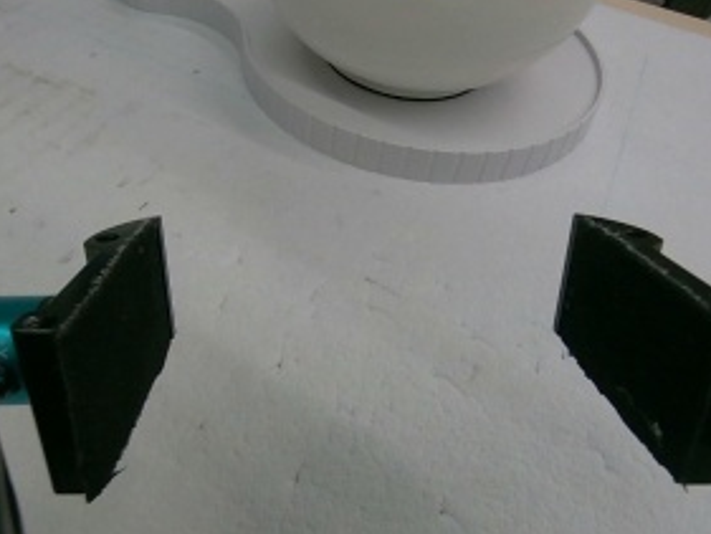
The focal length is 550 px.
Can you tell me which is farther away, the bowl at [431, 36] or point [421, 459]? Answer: bowl at [431, 36]
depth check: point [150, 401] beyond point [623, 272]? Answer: yes
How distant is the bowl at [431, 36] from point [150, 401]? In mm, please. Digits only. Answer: 143
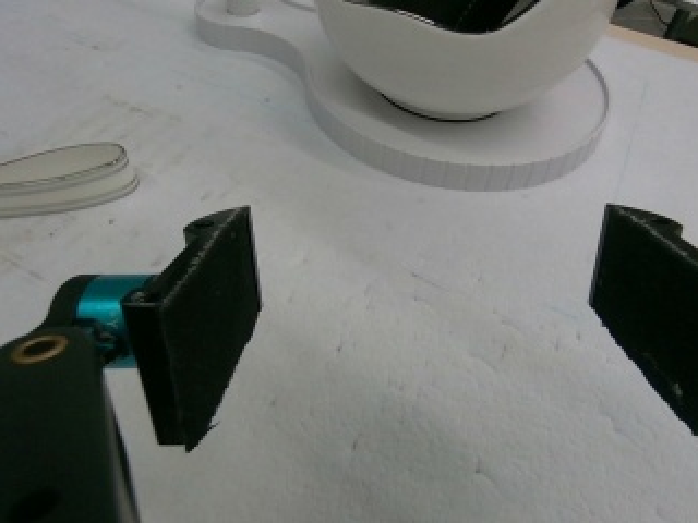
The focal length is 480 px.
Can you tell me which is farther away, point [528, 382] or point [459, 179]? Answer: point [459, 179]
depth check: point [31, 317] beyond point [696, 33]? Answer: no
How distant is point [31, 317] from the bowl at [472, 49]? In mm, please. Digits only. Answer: 183
